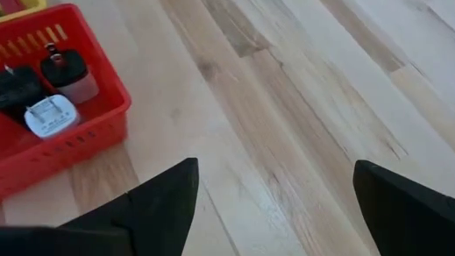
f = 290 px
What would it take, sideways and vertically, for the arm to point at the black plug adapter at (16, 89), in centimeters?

left by 17.9, up by 0.7

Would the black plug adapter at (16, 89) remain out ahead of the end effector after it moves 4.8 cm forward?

yes

